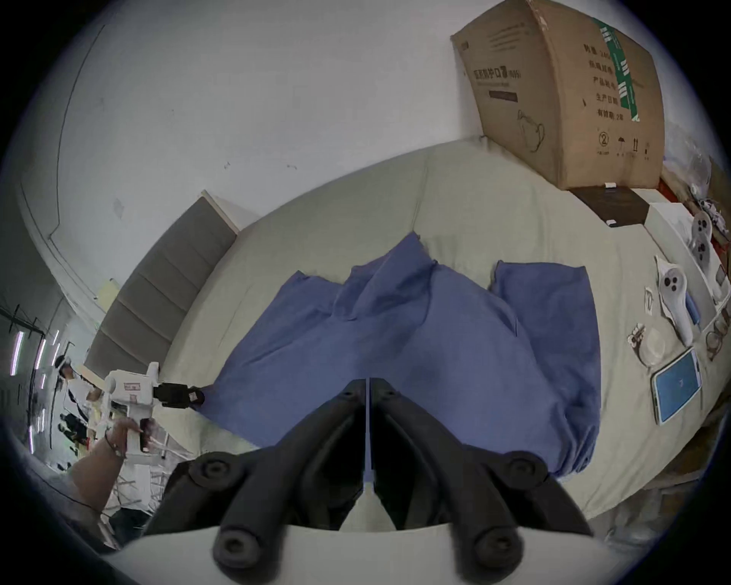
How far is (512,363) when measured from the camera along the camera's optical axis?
0.663 ft

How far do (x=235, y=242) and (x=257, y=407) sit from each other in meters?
1.101

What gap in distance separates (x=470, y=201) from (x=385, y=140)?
2.076 ft

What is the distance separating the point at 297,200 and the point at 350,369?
1.000 metres

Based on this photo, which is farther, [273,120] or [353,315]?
[273,120]

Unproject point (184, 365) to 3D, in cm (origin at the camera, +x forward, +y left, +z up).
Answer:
(53.7, 61.5, -24.6)

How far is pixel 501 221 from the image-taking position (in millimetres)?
361

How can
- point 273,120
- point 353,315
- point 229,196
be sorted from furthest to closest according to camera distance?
point 229,196
point 273,120
point 353,315

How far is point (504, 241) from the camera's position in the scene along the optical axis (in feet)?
1.084

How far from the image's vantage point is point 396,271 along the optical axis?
33.0cm

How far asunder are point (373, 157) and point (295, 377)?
974mm

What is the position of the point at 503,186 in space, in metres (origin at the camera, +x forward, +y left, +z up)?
(0.429, -0.348, 0.269)

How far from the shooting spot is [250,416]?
0.305 meters

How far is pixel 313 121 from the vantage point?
2.499 ft

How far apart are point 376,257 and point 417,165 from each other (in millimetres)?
498

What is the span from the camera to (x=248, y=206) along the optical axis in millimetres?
1122

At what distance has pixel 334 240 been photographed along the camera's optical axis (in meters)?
0.562

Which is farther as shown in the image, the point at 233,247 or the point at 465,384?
the point at 233,247

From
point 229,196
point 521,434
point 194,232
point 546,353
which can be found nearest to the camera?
point 521,434

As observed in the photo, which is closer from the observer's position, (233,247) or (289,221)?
(289,221)

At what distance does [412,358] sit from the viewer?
0.852ft

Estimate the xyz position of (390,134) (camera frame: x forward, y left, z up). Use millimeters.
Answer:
(798, -112, 711)

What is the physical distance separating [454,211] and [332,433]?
0.485 metres
